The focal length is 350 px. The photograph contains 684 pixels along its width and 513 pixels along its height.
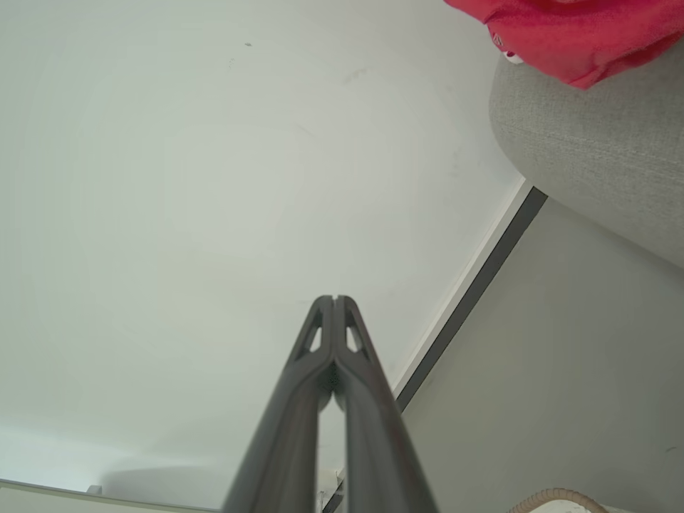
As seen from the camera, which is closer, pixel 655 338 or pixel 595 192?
pixel 595 192

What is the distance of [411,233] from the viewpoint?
0.694 meters

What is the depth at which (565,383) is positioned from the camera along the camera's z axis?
1.756ft

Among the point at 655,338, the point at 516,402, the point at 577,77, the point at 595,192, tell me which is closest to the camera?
the point at 577,77

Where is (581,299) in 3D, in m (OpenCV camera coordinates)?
(0.388, 0.069, 0.556)

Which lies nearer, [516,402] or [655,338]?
[655,338]

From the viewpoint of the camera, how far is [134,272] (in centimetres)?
66.8

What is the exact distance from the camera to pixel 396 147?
61.6 centimetres

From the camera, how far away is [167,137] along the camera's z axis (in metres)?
0.570

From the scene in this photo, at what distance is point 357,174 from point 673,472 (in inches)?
23.46

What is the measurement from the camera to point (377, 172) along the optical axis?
63.1 cm

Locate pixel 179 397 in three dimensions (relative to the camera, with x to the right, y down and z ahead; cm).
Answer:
(-40.3, 34.8, 82.8)

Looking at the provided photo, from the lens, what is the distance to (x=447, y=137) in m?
0.618

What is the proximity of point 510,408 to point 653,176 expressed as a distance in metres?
0.546

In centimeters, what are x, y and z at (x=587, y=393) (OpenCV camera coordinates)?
(36.5, 20.3, 49.7)

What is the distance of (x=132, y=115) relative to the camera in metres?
0.551

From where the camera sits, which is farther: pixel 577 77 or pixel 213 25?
pixel 213 25

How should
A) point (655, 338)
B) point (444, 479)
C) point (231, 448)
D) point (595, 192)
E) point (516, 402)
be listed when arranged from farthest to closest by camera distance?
point (231, 448), point (444, 479), point (516, 402), point (655, 338), point (595, 192)

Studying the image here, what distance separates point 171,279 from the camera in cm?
68.4

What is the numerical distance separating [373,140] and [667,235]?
1.510ft

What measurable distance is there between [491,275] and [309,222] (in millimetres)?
409

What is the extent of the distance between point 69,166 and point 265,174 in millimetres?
320

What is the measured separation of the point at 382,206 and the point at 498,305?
32.6 centimetres
